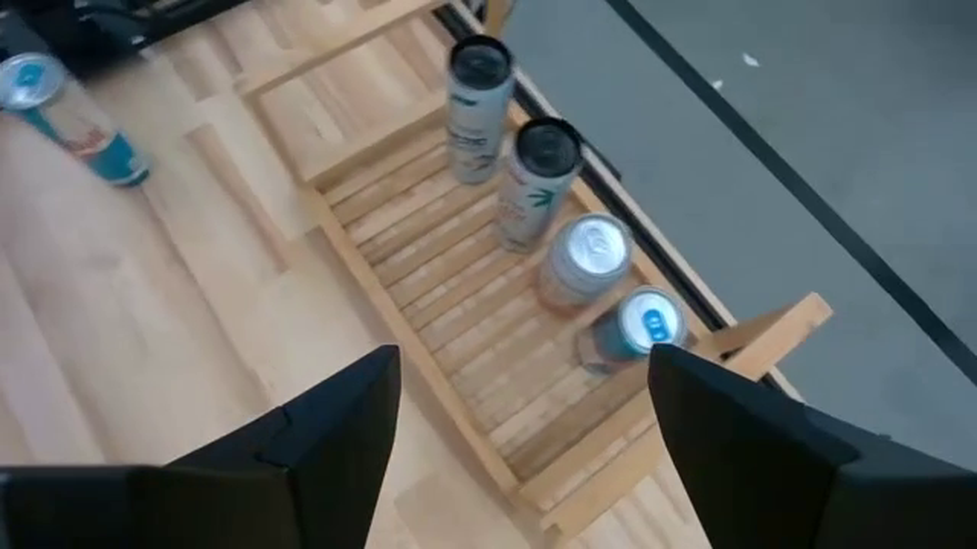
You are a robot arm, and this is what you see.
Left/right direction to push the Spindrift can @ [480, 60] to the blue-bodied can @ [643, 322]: right.
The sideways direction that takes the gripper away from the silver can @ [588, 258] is left.
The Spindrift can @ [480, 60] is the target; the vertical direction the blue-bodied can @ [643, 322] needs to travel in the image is up.
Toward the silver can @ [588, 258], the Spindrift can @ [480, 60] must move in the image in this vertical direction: down.
